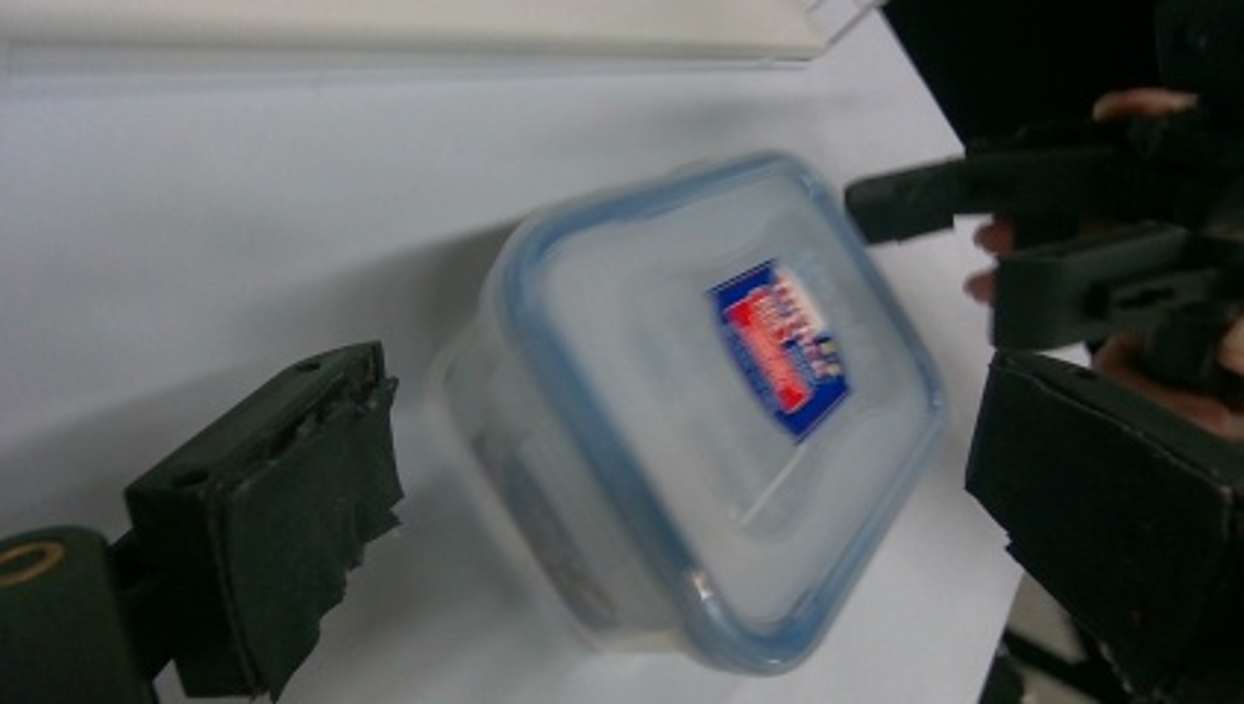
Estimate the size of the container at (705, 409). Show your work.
Actual size ≈ 9.1 cm
Edges: (576, 203), (831, 618)
Apparent size = sqrt((831 - 576)^2 + (618 - 203)^2) = 487 px
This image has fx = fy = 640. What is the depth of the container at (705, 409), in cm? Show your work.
Depth = focal length * actual size / apparent size = 640 * 9.1 / 487 = 12.0 cm
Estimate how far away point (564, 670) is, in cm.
13.6
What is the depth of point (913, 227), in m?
0.218
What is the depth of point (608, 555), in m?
0.112
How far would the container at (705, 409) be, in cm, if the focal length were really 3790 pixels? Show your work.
Depth = focal length * actual size / apparent size = 3790 * 9.1 / 487 = 70.8 cm
